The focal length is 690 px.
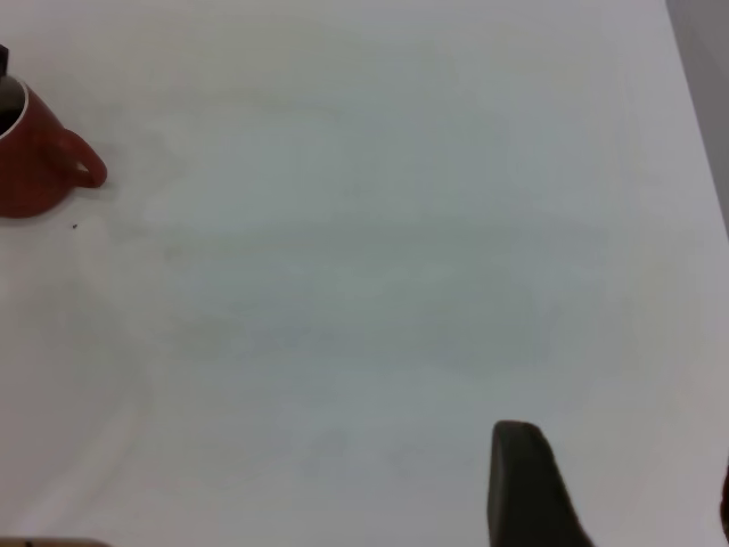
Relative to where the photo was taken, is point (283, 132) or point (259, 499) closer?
point (259, 499)

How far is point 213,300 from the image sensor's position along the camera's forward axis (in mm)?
477

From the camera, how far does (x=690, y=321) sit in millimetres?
464

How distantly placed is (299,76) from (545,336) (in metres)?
0.291

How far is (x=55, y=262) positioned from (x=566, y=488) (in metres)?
0.372

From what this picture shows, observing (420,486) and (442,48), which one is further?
(442,48)

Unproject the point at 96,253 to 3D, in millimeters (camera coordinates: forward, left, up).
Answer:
(496, 186, 18)

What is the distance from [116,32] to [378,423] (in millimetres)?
411

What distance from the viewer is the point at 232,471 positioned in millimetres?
421

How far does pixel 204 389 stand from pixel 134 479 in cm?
6.6

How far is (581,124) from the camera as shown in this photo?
0.545 metres

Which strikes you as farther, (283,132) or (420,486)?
(283,132)

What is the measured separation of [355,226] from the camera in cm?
50.3

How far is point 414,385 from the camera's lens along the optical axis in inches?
17.50

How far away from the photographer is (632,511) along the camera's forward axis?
40.6 centimetres

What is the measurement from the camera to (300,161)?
0.532 m

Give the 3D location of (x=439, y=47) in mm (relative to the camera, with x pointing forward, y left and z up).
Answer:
(587, -68, 196)

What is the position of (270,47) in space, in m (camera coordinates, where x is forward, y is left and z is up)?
(0.590, 0.074, 0.197)

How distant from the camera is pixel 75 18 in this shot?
61.0cm

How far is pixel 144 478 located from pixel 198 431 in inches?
1.61

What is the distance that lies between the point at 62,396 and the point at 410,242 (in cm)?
25.3
